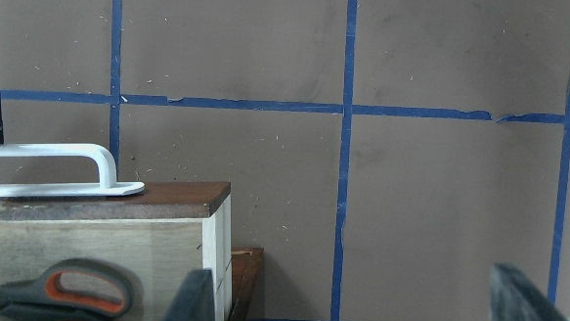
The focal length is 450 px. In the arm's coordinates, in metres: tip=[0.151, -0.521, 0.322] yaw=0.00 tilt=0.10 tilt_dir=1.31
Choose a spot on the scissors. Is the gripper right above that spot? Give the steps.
Scissors: pixel (42, 302)
Spot straight below the gripper: (322, 164)
Gap right in the picture: about -0.202 m
Gap up in the picture: about -0.071 m
Picture right, in the arm's axes = (cos(yaw), sin(yaw)) = (cos(0.00), sin(0.00)) = (1.000, 0.000)
Picture up, in the arm's axes = (-sin(yaw), cos(yaw)) = (0.000, 1.000)
Move = gap right * picture right + gap up * picture up = -0.202 * (1.000, 0.000) + (-0.071) * (0.000, 1.000) = (-0.202, -0.071) m
Target = tip + move = (0.151, -0.521) + (-0.202, -0.071) = (-0.051, -0.592) m
Length of the move = sqrt((-0.202)^2 + (-0.071)^2) = 0.214 m
Lined up (within 0.02 m)? 0.214 >= 0.02, so no
